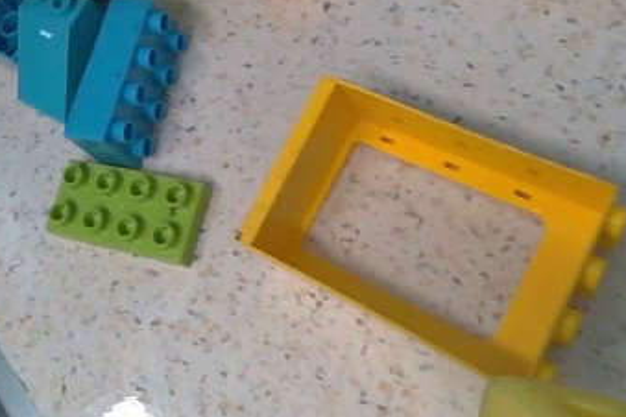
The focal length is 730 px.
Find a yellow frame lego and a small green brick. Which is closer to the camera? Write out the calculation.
Yellow frame lego: at (346, 115), depth ≈ 25.3 cm
Small green brick: at (128, 211), depth ≈ 28.1 cm
Compare the depths: 25.3 < 28.1
Closer: yellow frame lego
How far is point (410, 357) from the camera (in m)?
0.232
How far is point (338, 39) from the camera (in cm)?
28.7
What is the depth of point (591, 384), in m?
0.211
